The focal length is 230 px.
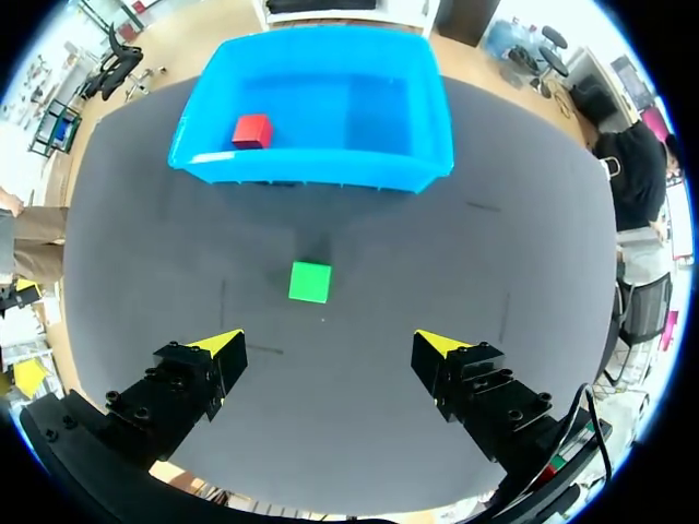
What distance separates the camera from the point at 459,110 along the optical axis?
0.209 metres

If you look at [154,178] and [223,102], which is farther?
[154,178]

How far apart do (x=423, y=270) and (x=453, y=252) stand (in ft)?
0.120

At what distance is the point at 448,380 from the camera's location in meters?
0.070

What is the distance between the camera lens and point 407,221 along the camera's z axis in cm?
20.7

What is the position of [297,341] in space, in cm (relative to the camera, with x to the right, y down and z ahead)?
(-3.7, 8.2, 20.5)

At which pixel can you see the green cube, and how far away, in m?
(310, 281), 0.179 m

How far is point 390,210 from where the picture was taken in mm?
208

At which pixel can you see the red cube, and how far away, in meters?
(252,131), 0.185 meters

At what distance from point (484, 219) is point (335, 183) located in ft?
0.516

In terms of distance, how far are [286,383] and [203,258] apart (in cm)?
15.5

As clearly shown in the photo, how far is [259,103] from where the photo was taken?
0.702 feet

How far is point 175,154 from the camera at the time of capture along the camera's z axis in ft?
0.479

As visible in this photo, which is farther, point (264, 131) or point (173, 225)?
point (173, 225)

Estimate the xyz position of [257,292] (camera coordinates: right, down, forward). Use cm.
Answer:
(-7.6, 3.6, 20.9)

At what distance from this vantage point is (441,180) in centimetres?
20.7

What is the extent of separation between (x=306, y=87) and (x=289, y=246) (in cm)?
18.4

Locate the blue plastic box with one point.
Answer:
(317, 168)

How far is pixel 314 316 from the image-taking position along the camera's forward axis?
0.206 metres
